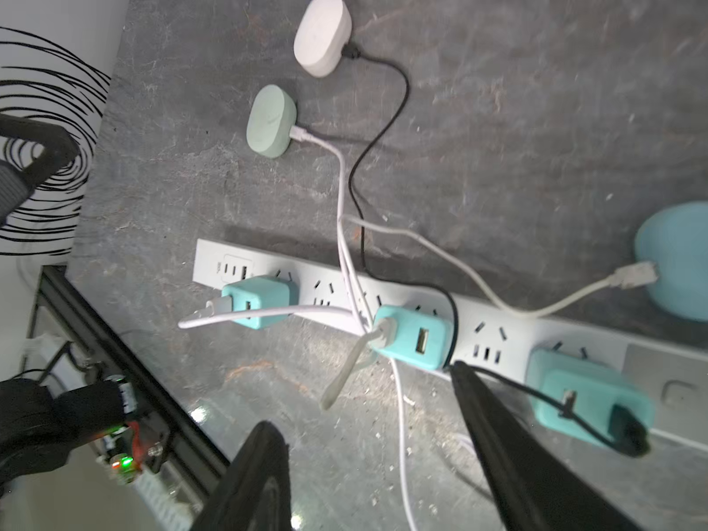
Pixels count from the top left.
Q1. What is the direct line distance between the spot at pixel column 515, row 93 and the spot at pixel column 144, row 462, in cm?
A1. 55.6 centimetres

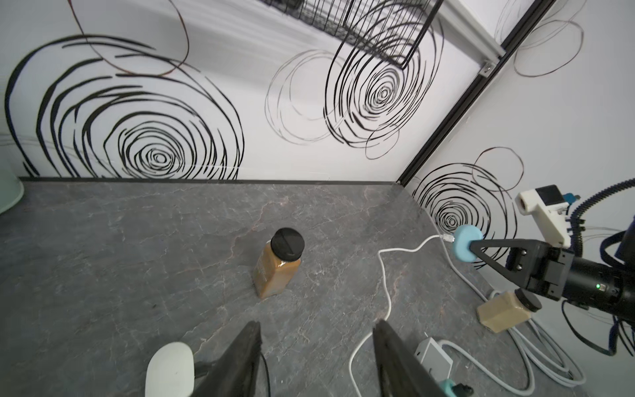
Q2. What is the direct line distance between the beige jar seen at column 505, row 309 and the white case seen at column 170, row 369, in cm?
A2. 57.7 centimetres

